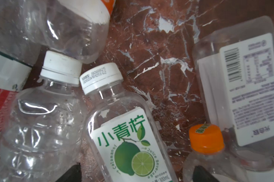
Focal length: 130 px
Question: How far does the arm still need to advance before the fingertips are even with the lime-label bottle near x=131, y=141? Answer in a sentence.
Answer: Moving straight along its axis, the tool tip reaches the level of the lime-label bottle near x=131, y=141 after 0.026 m.

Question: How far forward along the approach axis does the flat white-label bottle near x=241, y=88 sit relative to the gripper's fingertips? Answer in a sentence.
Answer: In the pointing direction, the distance still to close between the jaws and the flat white-label bottle near x=241, y=88 is 0.050 m.

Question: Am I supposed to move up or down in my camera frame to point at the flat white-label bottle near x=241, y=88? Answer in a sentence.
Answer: Pointing the TCP at the flat white-label bottle near x=241, y=88 means moving it in the image up.

